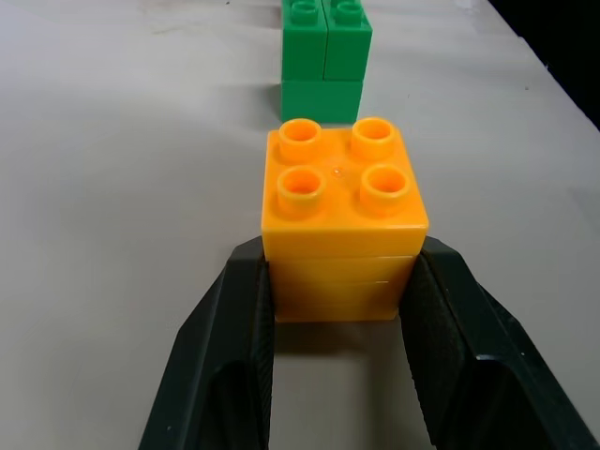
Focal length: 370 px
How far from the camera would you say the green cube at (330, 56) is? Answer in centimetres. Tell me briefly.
Close to 12.5 cm.
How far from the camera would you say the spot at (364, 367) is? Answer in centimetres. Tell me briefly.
Close to 8.3 cm.
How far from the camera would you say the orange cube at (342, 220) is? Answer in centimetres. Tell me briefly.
Close to 7.2 cm.
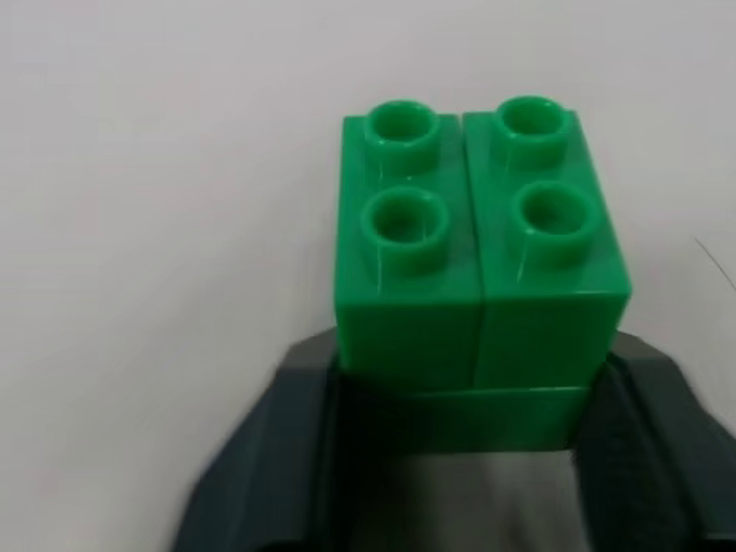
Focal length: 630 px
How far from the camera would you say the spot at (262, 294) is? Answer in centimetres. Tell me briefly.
Close to 11.3 cm.
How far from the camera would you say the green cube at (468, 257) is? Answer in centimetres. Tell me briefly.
Close to 7.3 cm.
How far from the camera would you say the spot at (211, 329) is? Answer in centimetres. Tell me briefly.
Close to 10.9 cm.
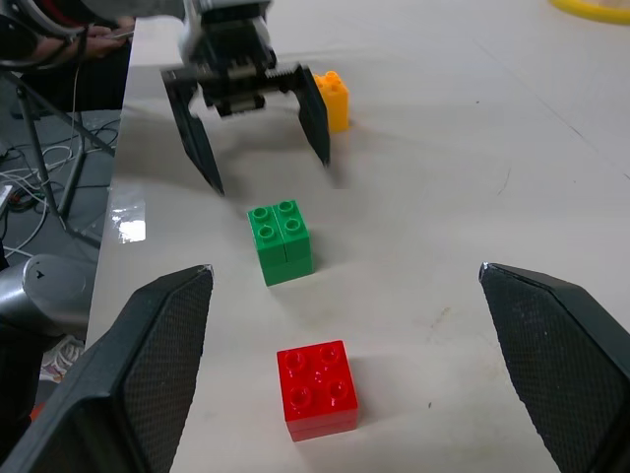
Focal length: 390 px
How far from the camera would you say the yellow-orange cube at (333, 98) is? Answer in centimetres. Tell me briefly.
Close to 30.5 cm.
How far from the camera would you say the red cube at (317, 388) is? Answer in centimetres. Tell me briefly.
Close to 16.0 cm.
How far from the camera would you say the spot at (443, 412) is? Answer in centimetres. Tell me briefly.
Close to 18.5 cm.
